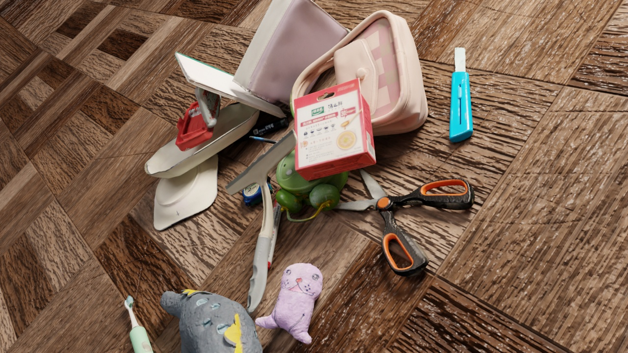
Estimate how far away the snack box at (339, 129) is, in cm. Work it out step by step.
Edge pixels: (334, 85), (334, 174)
True span across the view ≈ 13.3 cm
Span in pixels = 174 - 85 = 89 px
Focal length ≈ 450 px
Depth = focal length · true span / span in pixels = 450 · 13.3 / 89 = 67.2 cm
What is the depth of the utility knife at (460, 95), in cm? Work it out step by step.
Edge pixels: (461, 47), (460, 141)
True span across the view ≈ 15.0 cm
Span in pixels = √((461 - 460)² + (141 - 47)²) = 94 px
Depth = focal length · true span / span in pixels = 450 · 15.0 / 94 = 71.8 cm
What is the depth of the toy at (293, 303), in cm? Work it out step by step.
Edge pixels: (311, 263), (285, 330)
True span across the view ≈ 10.0 cm
Span in pixels = √((311 - 285)² + (330 - 263)²) = 72 px
Depth = focal length · true span / span in pixels = 450 · 10.0 / 72 = 62.5 cm
